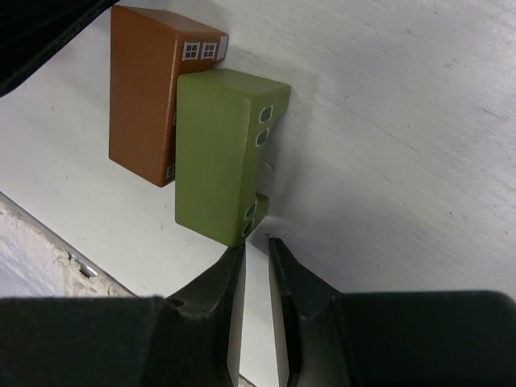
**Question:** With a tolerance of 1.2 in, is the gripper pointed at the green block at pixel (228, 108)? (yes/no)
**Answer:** No.

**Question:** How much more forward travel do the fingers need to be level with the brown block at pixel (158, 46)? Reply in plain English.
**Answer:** Projected onto the approach axis, the distance from the fingertips to the brown block at pixel (158, 46) comes to 2.2 cm.

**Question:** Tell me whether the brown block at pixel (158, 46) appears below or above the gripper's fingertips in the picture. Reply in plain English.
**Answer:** In the picture, the brown block at pixel (158, 46) is above the gripper's fingertips.

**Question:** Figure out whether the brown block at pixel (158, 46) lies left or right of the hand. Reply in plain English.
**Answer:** In the photo, the brown block at pixel (158, 46) is found to the left of the gripper.

